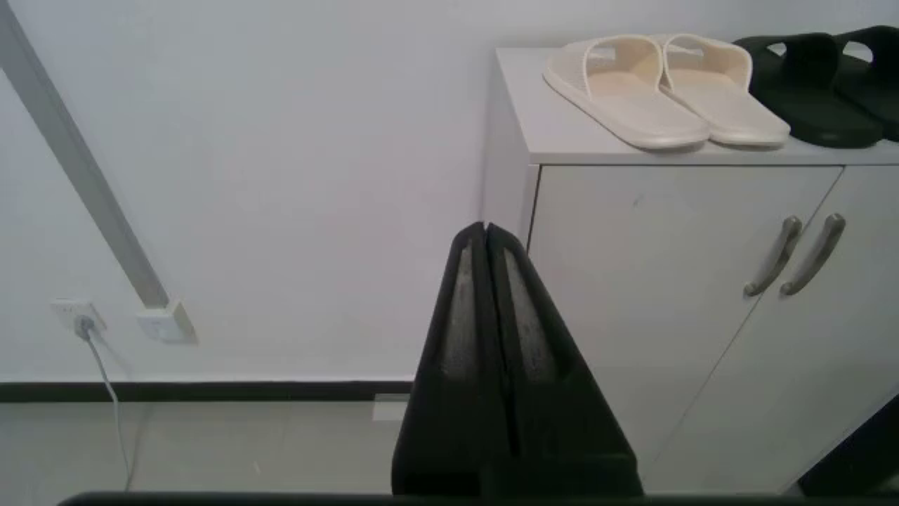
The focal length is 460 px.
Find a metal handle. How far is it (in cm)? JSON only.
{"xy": [835, 224], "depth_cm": 33.5}
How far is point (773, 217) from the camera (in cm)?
33.7
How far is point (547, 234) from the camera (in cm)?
32.9
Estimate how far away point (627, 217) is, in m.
0.33
